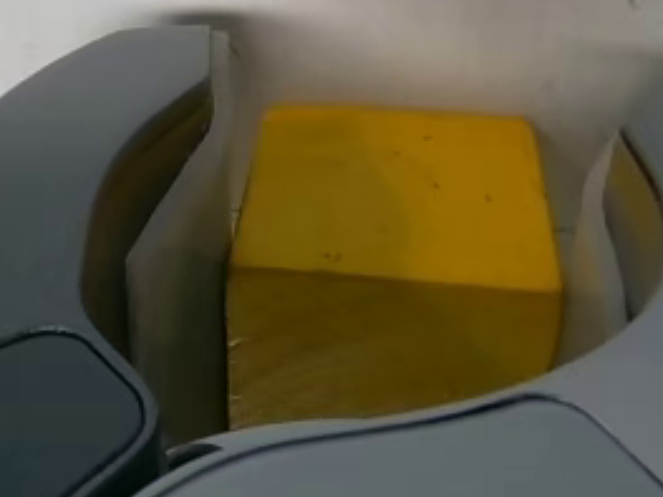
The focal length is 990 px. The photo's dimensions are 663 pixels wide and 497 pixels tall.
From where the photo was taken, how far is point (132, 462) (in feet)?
0.221

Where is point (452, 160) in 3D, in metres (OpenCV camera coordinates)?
(0.016, -0.012, 0.133)

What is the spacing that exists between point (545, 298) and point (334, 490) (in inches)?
2.27

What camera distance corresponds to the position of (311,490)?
62 mm

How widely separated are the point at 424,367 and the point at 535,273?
0.017 metres

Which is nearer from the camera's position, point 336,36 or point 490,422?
point 490,422

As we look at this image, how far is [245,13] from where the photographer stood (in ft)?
0.447

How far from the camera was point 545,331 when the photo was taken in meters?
0.117

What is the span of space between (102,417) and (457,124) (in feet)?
0.272

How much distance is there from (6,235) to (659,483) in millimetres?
54

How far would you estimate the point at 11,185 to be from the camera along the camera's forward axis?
0.292 ft

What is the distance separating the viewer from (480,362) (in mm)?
120

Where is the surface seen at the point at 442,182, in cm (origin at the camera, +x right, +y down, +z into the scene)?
(1.4, -0.9, 12.9)

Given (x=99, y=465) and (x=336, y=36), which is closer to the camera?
(x=99, y=465)

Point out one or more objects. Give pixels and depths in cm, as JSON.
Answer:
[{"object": "yellow cube", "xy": [392, 253], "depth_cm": 11.8}]

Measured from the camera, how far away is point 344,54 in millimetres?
140

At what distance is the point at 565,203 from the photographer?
150 millimetres
